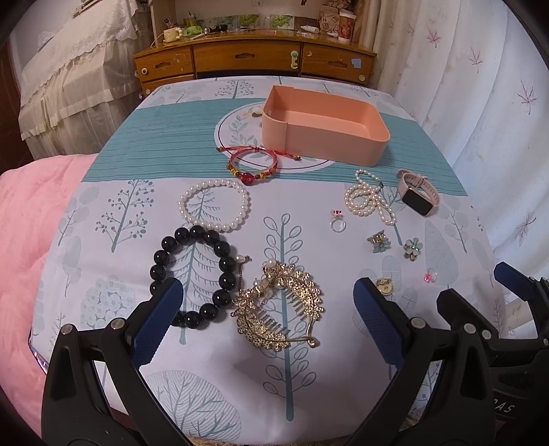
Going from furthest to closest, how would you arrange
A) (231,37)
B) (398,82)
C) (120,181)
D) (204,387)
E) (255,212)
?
(231,37) → (398,82) → (120,181) → (255,212) → (204,387)

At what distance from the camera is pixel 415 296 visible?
0.164 m

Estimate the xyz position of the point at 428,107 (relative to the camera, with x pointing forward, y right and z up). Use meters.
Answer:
(0.445, 0.487, 0.335)

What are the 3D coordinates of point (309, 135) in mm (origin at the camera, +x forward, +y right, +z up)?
(239, 48, 98)

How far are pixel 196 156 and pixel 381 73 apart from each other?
2.927ft

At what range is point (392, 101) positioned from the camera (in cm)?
43.4

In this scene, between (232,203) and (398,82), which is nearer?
(232,203)

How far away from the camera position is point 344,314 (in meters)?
0.159

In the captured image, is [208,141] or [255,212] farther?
[208,141]

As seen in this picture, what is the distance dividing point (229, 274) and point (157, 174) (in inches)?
6.83

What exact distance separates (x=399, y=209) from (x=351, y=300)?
13.4cm

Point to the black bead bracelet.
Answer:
[196,274]

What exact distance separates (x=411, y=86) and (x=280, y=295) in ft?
2.513

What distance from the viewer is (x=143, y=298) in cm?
16.0

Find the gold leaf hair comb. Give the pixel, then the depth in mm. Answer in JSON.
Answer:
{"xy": [280, 305], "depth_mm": 165}

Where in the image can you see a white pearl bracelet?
[214, 206]

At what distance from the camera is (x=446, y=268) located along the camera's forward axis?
179 mm

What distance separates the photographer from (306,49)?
0.703m

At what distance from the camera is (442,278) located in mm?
172

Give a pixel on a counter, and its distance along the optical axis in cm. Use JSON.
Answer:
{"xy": [144, 113], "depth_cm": 35.6}

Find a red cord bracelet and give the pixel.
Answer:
[252, 163]

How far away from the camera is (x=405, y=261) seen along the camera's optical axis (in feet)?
0.611
